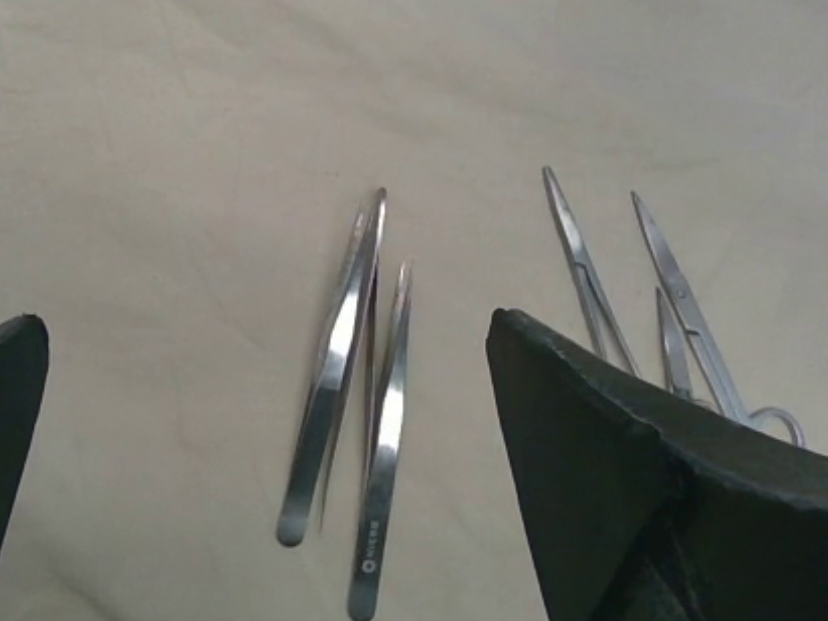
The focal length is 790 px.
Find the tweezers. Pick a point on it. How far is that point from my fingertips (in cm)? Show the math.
Where the fingertips would meet: at (267, 334), depth ≈ 14.8 cm
Tweezers: at (345, 327), depth ≈ 29.7 cm
Forward = object depth - fingertip depth = 29.7 - 14.8 = 14.9 cm
Right of the fingertips ≈ 2.1 cm
Down from the fingertips ≈ 2.2 cm
Straight-line distance = √(forward² + right² + down²) = √(14.9² + 2.1² + 2.2²) = 15.2 cm
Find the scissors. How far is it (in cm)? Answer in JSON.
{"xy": [675, 287], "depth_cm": 33.6}
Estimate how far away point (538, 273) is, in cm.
32.3
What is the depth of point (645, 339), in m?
0.329
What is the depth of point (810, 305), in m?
0.351
